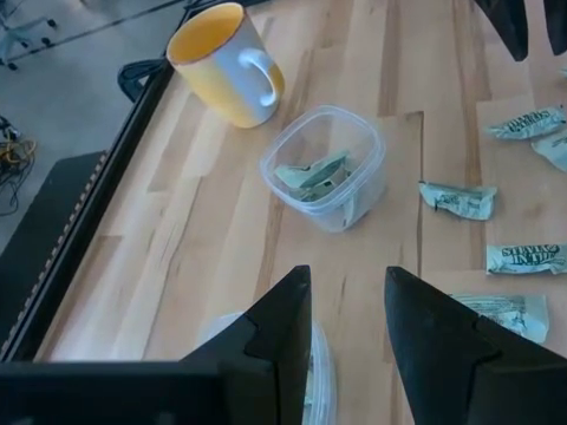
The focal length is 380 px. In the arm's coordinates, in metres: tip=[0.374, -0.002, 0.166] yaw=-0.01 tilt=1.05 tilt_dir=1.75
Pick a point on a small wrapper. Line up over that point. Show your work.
Small wrapper: at (469, 202)
Spot straight below the gripper: (417, 403)
Gap right in the image ≈ 0.060 m
Gap up in the image ≈ 0.123 m
Image right, in the arm's axes = (cos(yaw), sin(yaw)) = (cos(-0.01), sin(-0.01)) = (1.000, -0.010)
Image up, in the arm's axes = (-sin(yaw), cos(yaw)) = (0.010, 1.000)
Move = gap right * image right + gap up * image up = 0.060 * (1.000, -0.010) + 0.123 * (0.010, 1.000) = (0.061, 0.122) m
Target = tip + move = (0.374, -0.002) + (0.061, 0.122) = (0.435, 0.120) m
Distance to move = sqrt(0.061^2 + 0.122^2) = 0.136 m
Lined up before the move (within 0.02 m)? 0.136 >= 0.02, so no
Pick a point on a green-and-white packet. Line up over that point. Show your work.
Green-and-white packet: at (512, 259)
Spot straight below the gripper: (417, 403)
Gap right in the image ≈ 0.073 m
Gap up in the image ≈ 0.074 m
Image right, in the arm's axes = (cos(yaw), sin(yaw)) = (cos(-0.01), sin(-0.01)) = (1.000, -0.010)
Image up, in the arm's axes = (-sin(yaw), cos(yaw)) = (0.010, 1.000)
Move = gap right * image right + gap up * image up = 0.073 * (1.000, -0.010) + 0.074 * (0.010, 1.000) = (0.074, 0.073) m
Target = tip + move = (0.374, -0.002) + (0.074, 0.073) = (0.448, 0.071) m
Distance to move = sqrt(0.074^2 + 0.073^2) = 0.104 m
Lined up before the move (within 0.02 m)? 0.104 >= 0.02, so no
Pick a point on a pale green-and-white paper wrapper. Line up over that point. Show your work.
Pale green-and-white paper wrapper: at (538, 123)
Spot straight below the gripper: (417, 403)
Gap right in the image ≈ 0.122 m
Gap up in the image ≈ 0.176 m
Image right, in the arm's axes = (cos(yaw), sin(yaw)) = (cos(-0.01), sin(-0.01)) = (1.000, -0.010)
Image up, in the arm's axes = (-sin(yaw), cos(yaw)) = (0.010, 1.000)
Move = gap right * image right + gap up * image up = 0.122 * (1.000, -0.010) + 0.176 * (0.010, 1.000) = (0.124, 0.175) m
Target = tip + move = (0.374, -0.002) + (0.124, 0.175) = (0.498, 0.173) m
Distance to move = sqrt(0.124^2 + 0.175^2) = 0.214 m
Lined up before the move (within 0.02 m)? 0.214 >= 0.02, so no
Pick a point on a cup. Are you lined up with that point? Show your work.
Cup: at (217, 54)
Spot straight below the gripper: (417, 403)
Gap right in the image ≈ -0.113 m
Gap up in the image ≈ 0.264 m
Image right, in the arm's axes = (cos(yaw), sin(yaw)) = (cos(-0.01), sin(-0.01)) = (1.000, -0.010)
Image up, in the arm's axes = (-sin(yaw), cos(yaw)) = (0.010, 1.000)
Move = gap right * image right + gap up * image up = -0.113 * (1.000, -0.010) + 0.264 * (0.010, 1.000) = (-0.110, 0.265) m
Target = tip + move = (0.374, -0.002) + (-0.110, 0.265) = (0.264, 0.263) m
Distance to move = sqrt((-0.110)^2 + 0.265^2) = 0.287 m
Lined up (within 0.02 m)? 0.287 >= 0.02, so no
